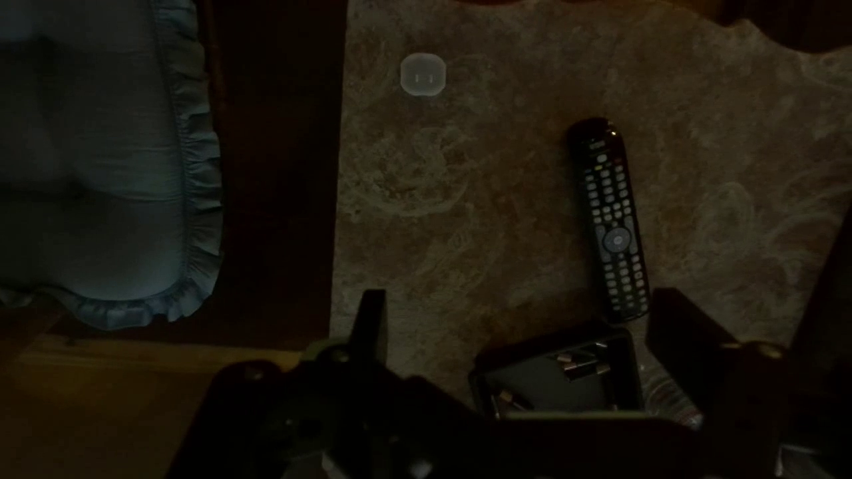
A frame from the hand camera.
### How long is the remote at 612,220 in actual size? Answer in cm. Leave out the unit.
20.1

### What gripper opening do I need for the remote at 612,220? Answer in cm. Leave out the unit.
4.3

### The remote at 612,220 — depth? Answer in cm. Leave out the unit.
45.0

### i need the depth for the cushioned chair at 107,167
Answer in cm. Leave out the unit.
57.3

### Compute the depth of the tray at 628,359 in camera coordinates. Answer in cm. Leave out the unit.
50.0

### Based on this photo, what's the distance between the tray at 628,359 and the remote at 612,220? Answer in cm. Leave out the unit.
15.3

